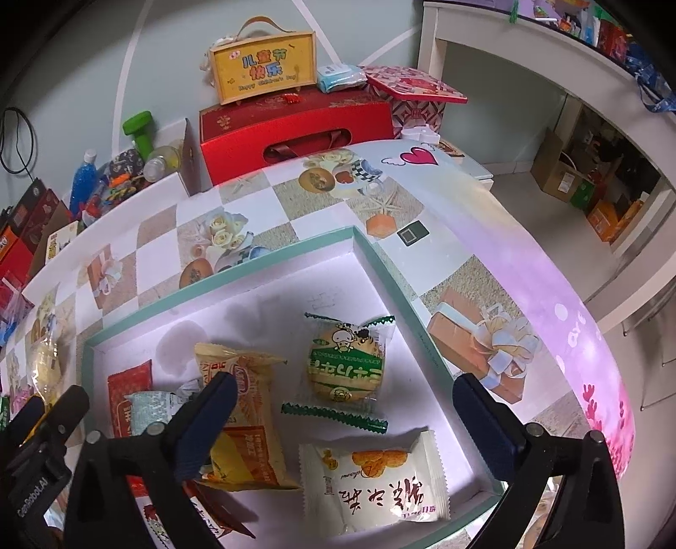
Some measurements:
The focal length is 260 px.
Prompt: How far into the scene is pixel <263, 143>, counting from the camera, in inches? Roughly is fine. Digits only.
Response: 13

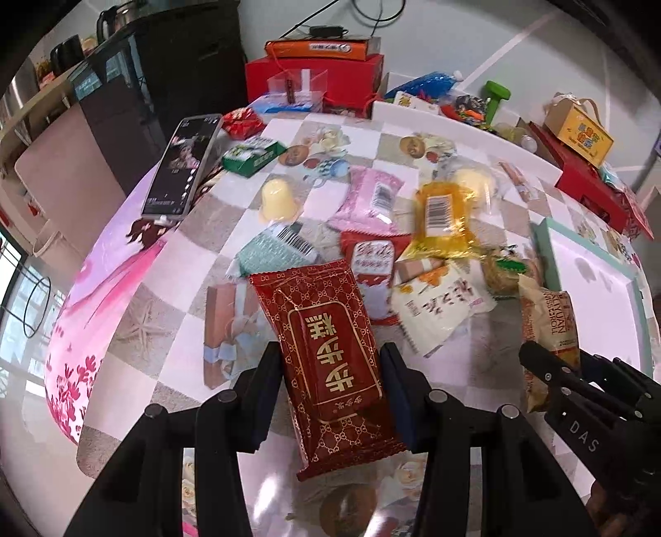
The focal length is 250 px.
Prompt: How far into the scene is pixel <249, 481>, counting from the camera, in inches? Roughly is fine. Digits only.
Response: 5

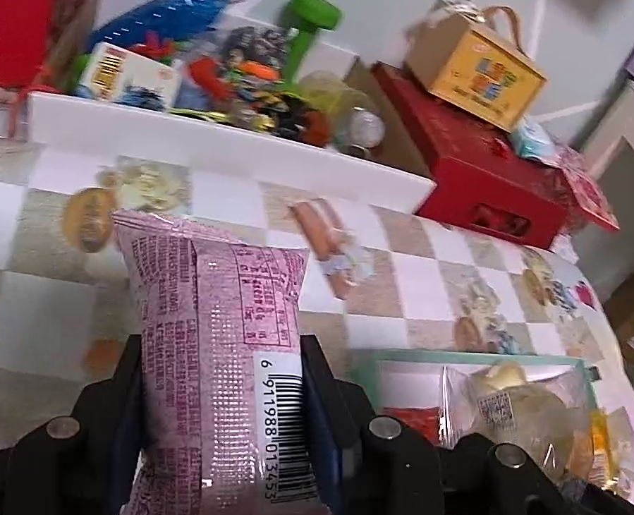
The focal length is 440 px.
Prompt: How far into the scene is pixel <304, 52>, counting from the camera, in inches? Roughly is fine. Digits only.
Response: 23

